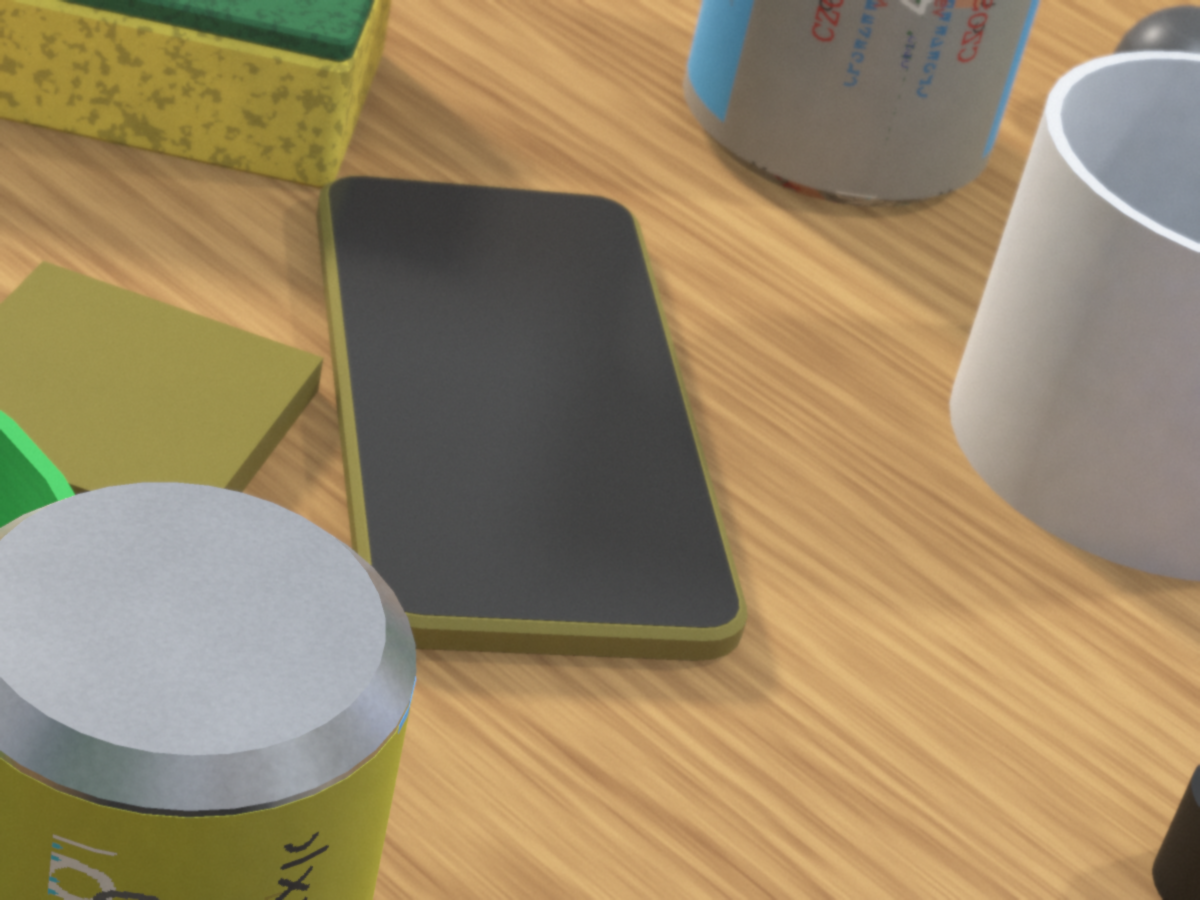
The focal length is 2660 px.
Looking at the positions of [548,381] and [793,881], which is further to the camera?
[548,381]

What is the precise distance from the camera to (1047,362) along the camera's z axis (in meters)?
0.549

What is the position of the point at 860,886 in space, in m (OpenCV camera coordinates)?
(0.046, 0.077, 0.468)

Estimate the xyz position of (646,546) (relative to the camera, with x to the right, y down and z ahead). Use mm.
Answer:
(9, 19, 520)

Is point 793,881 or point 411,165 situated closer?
point 793,881

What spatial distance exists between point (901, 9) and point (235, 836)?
1.258 feet

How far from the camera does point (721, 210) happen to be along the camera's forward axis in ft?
2.108

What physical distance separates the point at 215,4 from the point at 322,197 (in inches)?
1.92

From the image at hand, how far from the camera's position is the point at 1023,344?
21.82 inches

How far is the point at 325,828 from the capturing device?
286 millimetres

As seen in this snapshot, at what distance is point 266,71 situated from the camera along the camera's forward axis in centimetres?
59.7

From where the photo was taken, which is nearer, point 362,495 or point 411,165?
point 362,495

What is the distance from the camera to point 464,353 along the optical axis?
56.0cm

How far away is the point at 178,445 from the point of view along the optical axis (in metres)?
0.517

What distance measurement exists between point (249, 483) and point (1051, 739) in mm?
164

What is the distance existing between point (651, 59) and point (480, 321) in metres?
0.151

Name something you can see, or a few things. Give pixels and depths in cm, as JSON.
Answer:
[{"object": "tile", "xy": [143, 385], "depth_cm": 53.0}]

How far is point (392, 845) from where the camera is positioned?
1.493ft
